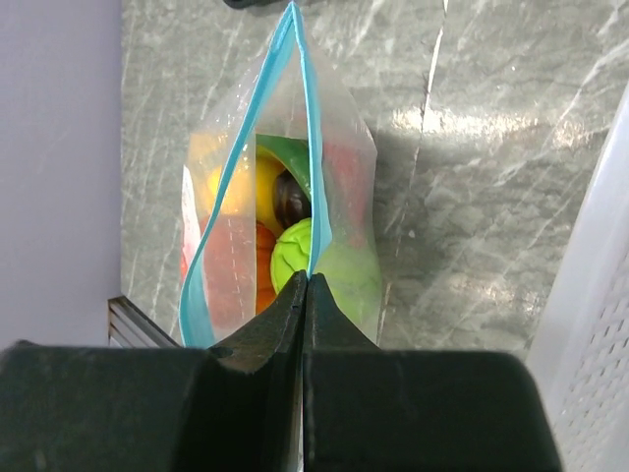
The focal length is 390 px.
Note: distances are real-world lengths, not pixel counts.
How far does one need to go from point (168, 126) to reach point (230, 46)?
0.153 m

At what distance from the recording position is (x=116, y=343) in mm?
697

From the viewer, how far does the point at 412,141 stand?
271 mm

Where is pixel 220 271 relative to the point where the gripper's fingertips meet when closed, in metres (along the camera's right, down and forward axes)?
(-0.056, 0.005, 0.084)

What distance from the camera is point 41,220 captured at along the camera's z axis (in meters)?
0.571

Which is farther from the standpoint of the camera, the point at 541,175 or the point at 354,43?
the point at 354,43

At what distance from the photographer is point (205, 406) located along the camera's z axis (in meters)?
0.035

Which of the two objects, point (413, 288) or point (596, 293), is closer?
point (596, 293)

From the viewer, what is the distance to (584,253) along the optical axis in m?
0.121

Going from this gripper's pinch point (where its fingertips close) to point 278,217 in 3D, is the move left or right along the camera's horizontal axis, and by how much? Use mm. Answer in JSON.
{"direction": "left", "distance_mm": 25}

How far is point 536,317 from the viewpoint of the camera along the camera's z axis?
0.230 metres

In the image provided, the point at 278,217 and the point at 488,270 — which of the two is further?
the point at 278,217

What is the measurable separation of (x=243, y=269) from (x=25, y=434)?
0.206m

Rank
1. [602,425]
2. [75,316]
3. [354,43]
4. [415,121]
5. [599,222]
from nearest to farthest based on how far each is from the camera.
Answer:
[599,222] → [602,425] → [415,121] → [354,43] → [75,316]

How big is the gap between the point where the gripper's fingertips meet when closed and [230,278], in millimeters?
100

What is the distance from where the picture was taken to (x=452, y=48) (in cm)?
24.5

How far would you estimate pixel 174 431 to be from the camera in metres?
0.030

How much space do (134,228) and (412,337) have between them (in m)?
0.482

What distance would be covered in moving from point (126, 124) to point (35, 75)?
0.123m

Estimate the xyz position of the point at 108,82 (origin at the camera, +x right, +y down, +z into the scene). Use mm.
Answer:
(-326, -232, 585)

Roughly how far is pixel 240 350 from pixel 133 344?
26.04 inches

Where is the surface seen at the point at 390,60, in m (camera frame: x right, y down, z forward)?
(0.049, -0.124, 0.275)

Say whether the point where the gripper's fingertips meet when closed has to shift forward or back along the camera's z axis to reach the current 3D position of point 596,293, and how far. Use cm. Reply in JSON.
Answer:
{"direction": "back", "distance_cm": 2.7}

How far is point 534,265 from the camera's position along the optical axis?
0.228m

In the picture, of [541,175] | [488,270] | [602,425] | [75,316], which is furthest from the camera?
[75,316]

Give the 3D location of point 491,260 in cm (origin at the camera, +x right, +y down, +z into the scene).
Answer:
(10.8, 1.7, 24.4)

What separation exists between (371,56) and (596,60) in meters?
0.143
